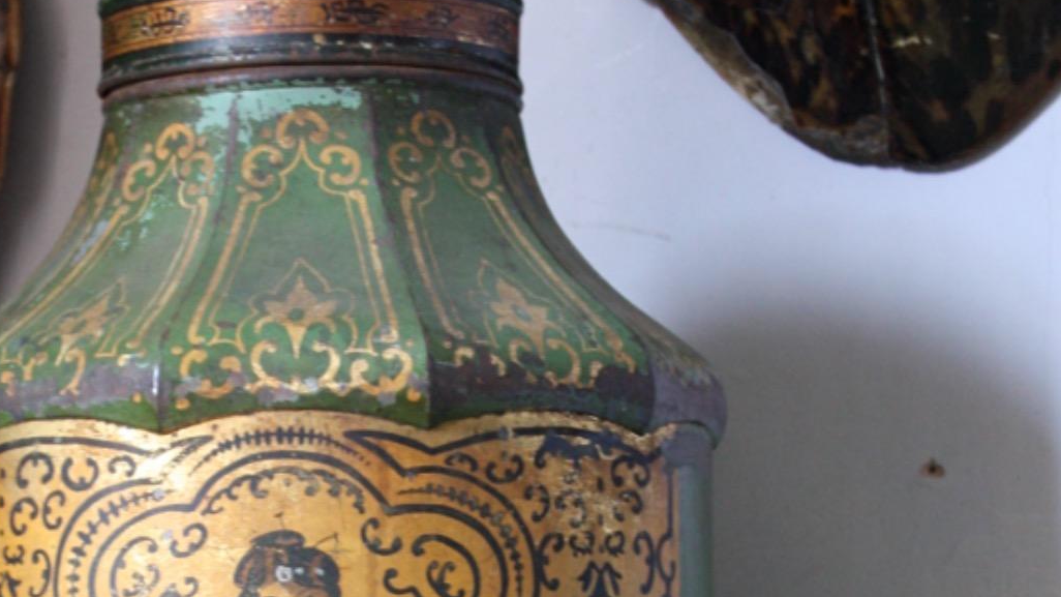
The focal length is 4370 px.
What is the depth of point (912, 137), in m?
1.438
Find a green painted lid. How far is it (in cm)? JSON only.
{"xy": [309, 3], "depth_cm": 129.9}
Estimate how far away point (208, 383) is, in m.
1.252
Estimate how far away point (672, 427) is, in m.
1.297
